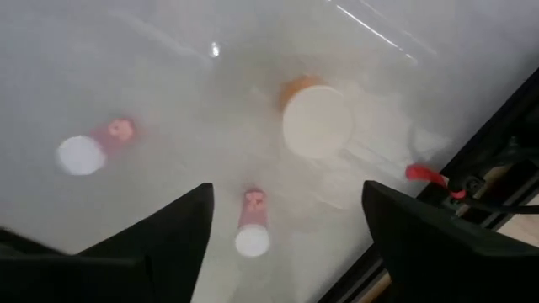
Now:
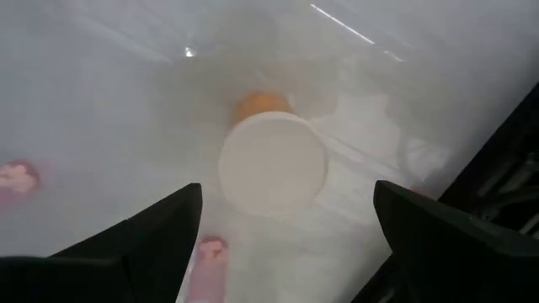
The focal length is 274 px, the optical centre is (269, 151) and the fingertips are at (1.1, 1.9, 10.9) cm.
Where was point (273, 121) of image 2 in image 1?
[322, 90]
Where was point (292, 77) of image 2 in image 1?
[329, 65]
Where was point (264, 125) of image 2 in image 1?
[316, 94]
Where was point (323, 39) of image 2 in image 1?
[354, 38]
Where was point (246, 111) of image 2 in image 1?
[297, 87]
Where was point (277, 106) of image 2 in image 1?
[321, 83]
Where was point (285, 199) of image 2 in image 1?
[324, 146]
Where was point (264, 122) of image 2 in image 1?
[316, 91]
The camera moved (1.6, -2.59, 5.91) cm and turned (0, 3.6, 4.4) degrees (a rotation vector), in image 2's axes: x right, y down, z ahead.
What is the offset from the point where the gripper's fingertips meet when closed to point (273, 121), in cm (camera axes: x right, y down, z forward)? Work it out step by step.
Match in image 1: (322, 90)
Lens distortion: small
Without the rotation = (322, 90) rotated by (0, -3.6, -4.4) degrees = (300, 87)
Shift in y = 87 - 121 = -34 px
Pixels from centre = 87 - 151 = -64 px
Depth = (focal length * move down - pixels from centre * move ahead) / shift = (274 * (-2.59) - (-64) * 5.91) / (-34) = (-709.66 - (-378.24)) / (-34) = -331.42 / (-34) = 9.7 cm
Right of the camera = (x - centre x) * depth / focal length = (273 - 269) * 9.7 / 274 = 0.1 cm
Down from the camera = (y - centre y) * depth / focal length = (121 - 151) * 9.7 / 274 = -1.1 cm
Offset = (right, down, depth) - fingertips = (0.1, -1.1, 9.7) - (1.1, 1.9, 10.9) = (-1.0, -3.0, -1.2) cm
Between the fingers? no
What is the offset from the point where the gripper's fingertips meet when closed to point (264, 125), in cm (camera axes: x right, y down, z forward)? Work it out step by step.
Match in image 1: (316, 94)
Lens distortion: small
Without the rotation = (316, 94) rotated by (0, -3.6, -4.4) degrees = (294, 92)
Shift in y = 92 - 125 = -33 px
Pixels from centre = 92 - 151 = -59 px
Depth = (focal length * move down - pixels from centre * move ahead) / shift = (274 * (-2.59) - (-59) * 5.91) / (-33) = (-709.66 - (-348.69)) / (-33) = -360.97 / (-33) = 10.9 cm
Right of the camera = (x - centre x) * depth / focal length = (264 - 269) * 10.9 / 274 = -0.2 cm
Down from the camera = (y - centre y) * depth / focal length = (125 - 151) * 10.9 / 274 = -1.0 cm
Offset = (right, down, depth) - fingertips = (-0.2, -1.0, 10.9) - (1.1, 1.9, 10.9) = (-1.3, -2.9, 0.0) cm
Between the fingers? no
